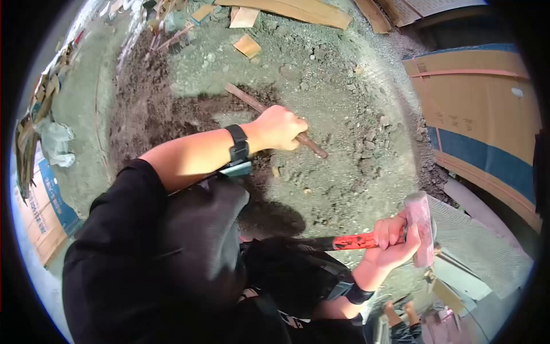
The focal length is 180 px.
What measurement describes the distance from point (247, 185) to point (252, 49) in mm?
416

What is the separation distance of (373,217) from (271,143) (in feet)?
1.84

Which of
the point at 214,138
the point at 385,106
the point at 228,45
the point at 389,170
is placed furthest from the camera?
the point at 389,170

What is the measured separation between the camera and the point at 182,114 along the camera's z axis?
0.44 m

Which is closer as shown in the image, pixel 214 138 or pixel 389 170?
pixel 214 138

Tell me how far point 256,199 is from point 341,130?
35.3cm

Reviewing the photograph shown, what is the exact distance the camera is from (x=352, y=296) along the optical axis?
9.43 inches

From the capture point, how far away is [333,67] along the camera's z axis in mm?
405

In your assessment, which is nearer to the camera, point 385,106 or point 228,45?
point 228,45

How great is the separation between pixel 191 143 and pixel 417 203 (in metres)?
0.31

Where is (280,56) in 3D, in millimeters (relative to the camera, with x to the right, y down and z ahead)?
(4, -331, 410)

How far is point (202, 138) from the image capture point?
0.758 feet

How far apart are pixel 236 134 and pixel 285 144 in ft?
0.30

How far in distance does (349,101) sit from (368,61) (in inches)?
6.17

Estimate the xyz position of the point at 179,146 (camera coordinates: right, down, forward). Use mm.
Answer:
(-135, -38, 210)

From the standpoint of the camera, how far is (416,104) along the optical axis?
0.43 meters

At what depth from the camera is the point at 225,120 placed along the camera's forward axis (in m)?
0.47

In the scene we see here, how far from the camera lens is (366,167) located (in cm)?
51.3

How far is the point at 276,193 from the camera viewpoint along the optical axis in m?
0.57

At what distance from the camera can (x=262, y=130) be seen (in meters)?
0.30

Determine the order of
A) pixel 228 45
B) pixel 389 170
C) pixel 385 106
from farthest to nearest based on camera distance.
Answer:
pixel 389 170
pixel 385 106
pixel 228 45

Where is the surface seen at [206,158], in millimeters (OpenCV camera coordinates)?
(-108, -24, 246)
